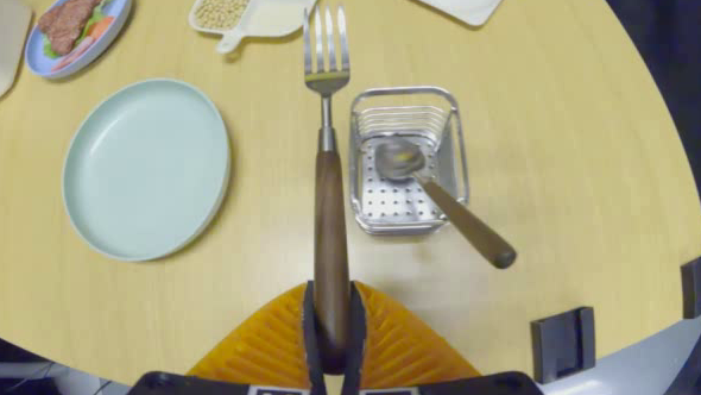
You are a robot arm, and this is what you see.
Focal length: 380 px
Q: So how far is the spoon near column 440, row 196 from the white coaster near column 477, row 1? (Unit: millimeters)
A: 312
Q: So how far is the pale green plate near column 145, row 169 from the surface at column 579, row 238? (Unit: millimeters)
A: 425
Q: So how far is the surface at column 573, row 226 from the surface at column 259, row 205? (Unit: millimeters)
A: 286
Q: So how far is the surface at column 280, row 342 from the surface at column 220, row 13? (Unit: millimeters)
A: 439
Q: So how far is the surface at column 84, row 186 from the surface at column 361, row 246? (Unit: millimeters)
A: 303
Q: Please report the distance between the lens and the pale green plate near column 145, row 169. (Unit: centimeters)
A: 35.2
